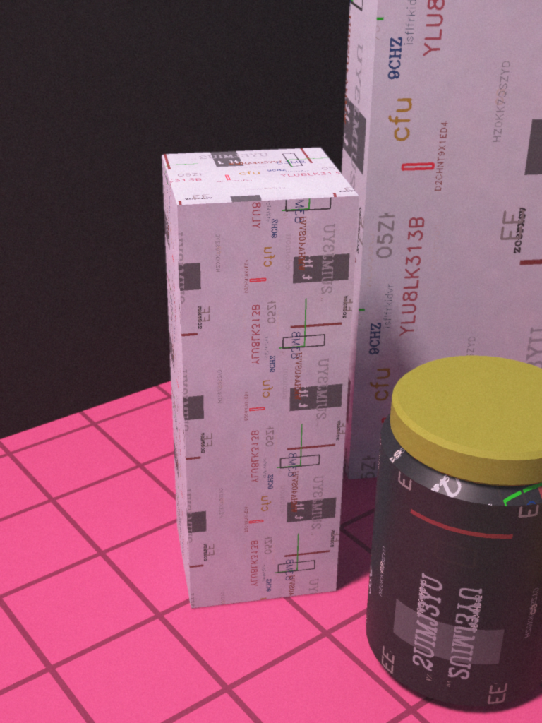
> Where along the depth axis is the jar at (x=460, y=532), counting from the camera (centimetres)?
The jar at (x=460, y=532) lies at roughly 37.5 cm from the camera.
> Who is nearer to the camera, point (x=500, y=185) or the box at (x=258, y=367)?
Comparing point (x=500, y=185) and the box at (x=258, y=367), the smaller distance from the camera belongs to the box at (x=258, y=367).
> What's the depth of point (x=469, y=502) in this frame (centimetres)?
Seen from the camera, point (x=469, y=502) lies at a depth of 36.7 cm.
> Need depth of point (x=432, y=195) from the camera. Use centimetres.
Looking through the camera, point (x=432, y=195) is about 49.0 cm away.
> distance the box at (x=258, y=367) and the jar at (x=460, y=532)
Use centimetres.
As the crow flies, the box at (x=258, y=367) to the jar at (x=460, y=532) is 10.7 cm.
